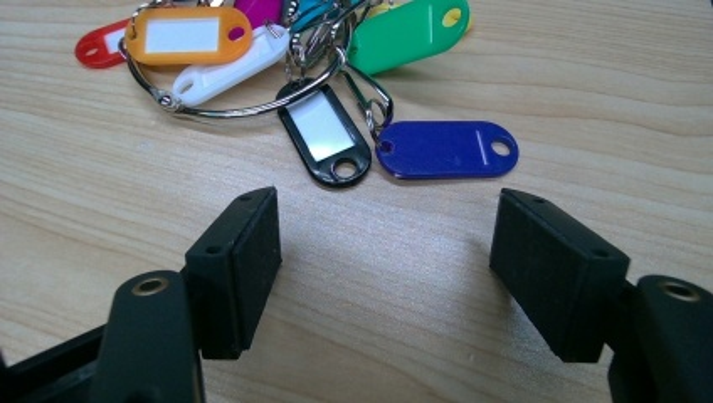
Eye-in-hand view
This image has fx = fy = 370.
- How long is the blue tag near (426, 150) at its longest point? Roughly is fine. Write numbers in words.
- Five centimetres
- Find the distance between the blue tag near (426, 150) and the camera. Roughly is fine. Write numbers in words.
- Twelve centimetres
